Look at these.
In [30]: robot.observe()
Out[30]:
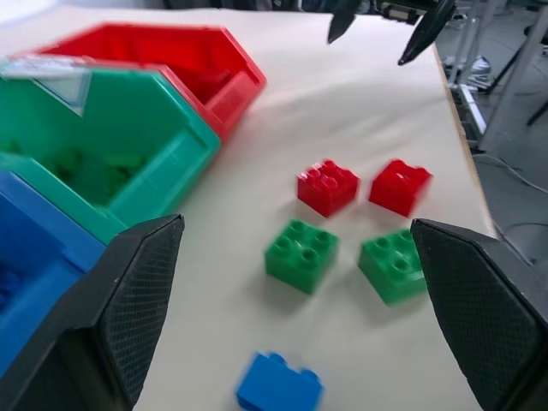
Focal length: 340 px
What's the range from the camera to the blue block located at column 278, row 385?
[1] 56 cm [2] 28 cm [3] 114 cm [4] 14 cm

[4] 14 cm

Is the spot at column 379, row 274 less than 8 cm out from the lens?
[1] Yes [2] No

[2] No

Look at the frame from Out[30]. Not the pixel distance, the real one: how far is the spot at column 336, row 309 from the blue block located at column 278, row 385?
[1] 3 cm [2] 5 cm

[2] 5 cm

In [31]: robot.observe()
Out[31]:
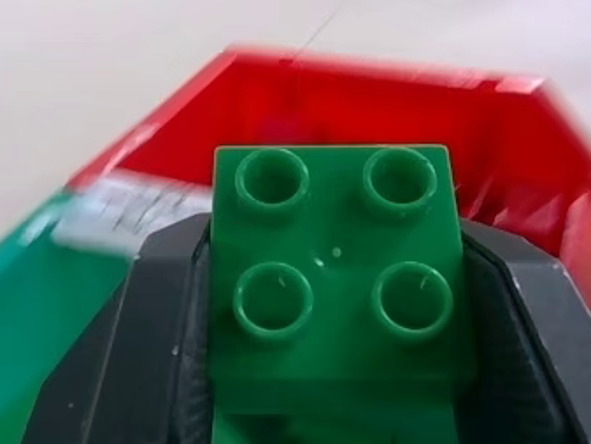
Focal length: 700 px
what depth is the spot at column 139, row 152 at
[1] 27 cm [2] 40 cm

[1] 27 cm

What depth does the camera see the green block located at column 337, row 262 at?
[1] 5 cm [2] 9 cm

[2] 9 cm

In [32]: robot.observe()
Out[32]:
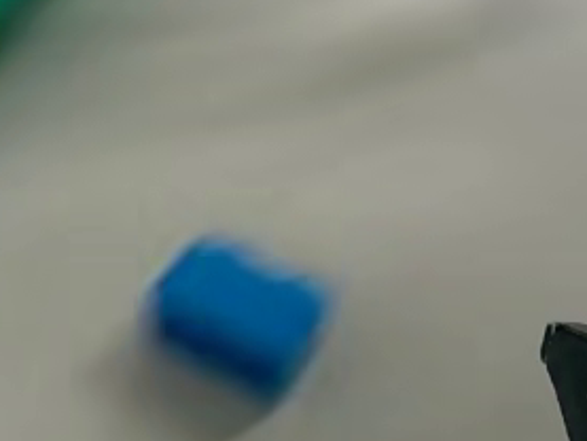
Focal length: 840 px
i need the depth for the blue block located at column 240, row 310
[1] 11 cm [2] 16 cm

[2] 16 cm

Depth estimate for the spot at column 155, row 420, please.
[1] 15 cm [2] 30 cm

[1] 15 cm

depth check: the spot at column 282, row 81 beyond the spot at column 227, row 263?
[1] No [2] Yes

[2] Yes

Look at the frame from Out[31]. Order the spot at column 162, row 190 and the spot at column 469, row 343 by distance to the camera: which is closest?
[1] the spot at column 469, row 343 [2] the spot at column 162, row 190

[1] the spot at column 469, row 343

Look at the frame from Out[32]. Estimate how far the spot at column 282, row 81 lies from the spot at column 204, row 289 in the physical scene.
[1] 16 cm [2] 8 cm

[2] 8 cm

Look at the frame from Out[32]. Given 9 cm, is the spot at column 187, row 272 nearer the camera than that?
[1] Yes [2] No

[2] No

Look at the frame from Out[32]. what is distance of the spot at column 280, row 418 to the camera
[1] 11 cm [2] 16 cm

[2] 16 cm

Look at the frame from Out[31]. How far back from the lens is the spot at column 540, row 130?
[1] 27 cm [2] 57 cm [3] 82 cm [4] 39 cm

[1] 27 cm

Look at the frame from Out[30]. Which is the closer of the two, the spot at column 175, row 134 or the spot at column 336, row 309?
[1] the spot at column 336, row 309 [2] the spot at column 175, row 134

[1] the spot at column 336, row 309

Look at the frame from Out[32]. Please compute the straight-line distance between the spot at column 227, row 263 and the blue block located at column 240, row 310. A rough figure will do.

1 cm

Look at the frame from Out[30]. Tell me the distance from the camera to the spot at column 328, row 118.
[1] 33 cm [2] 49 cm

[1] 33 cm

